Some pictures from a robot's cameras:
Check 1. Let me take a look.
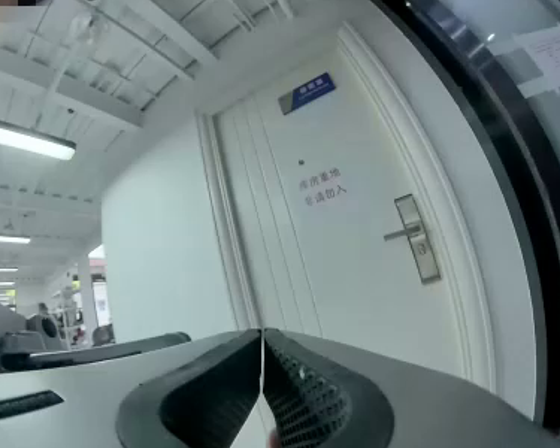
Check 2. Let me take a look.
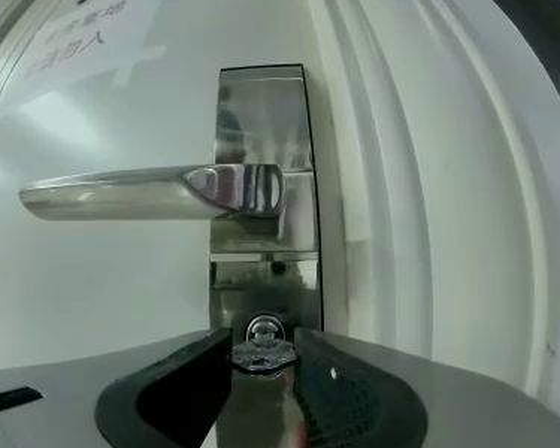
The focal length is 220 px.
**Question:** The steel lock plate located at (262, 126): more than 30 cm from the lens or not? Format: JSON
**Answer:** {"estimate": false}

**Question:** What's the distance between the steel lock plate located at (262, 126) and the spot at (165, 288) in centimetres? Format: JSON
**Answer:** {"estimate_cm": 13.0}

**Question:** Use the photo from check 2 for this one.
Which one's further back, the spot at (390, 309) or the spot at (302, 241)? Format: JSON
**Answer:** {"estimate": "spot at (302, 241)"}

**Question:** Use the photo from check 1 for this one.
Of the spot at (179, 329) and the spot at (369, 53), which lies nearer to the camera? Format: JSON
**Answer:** {"estimate": "spot at (369, 53)"}

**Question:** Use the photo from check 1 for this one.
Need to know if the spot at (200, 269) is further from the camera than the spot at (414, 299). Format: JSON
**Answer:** {"estimate": true}

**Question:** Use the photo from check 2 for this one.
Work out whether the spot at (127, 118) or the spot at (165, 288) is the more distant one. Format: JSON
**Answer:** {"estimate": "spot at (127, 118)"}

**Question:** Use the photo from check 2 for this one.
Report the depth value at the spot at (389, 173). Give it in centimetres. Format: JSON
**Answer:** {"estimate_cm": 11.6}

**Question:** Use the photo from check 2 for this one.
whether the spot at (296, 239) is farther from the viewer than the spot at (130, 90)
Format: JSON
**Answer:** {"estimate": false}

